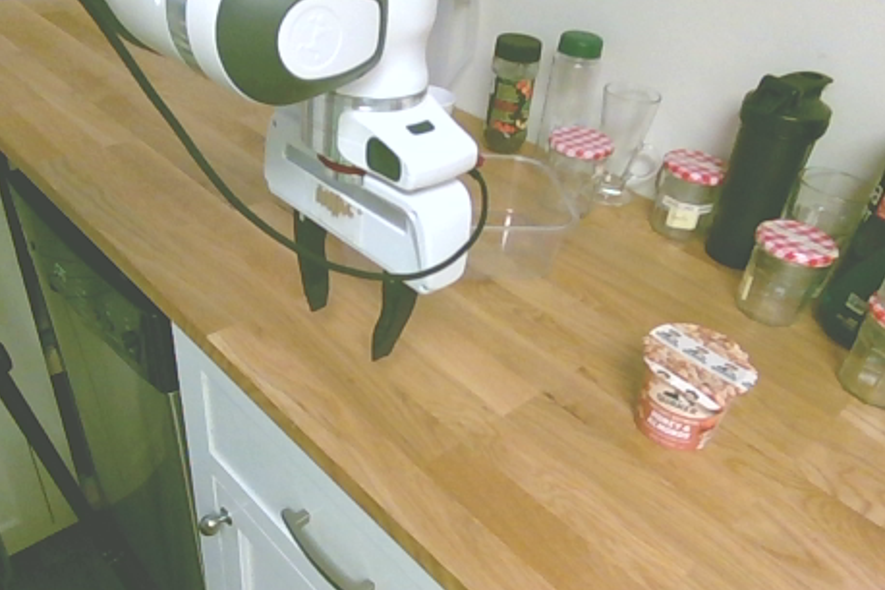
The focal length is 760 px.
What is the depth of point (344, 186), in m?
0.558
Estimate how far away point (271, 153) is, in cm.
60.7
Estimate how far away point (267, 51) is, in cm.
39.4
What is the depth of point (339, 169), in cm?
53.2
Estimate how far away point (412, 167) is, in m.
0.477
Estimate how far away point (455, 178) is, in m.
0.507
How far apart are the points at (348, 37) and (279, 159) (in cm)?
19.9
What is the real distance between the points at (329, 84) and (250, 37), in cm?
5.2
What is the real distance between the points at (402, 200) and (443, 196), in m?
0.027
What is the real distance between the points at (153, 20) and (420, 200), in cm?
18.7
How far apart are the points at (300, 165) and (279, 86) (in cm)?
17.5
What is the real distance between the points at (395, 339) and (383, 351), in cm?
1.3
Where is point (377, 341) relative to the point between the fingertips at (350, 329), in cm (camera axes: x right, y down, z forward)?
2.6, 1.0, -4.2
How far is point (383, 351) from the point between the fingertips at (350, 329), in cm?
5.1
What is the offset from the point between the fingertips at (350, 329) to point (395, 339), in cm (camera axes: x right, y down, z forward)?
4.0, 0.8, -3.6
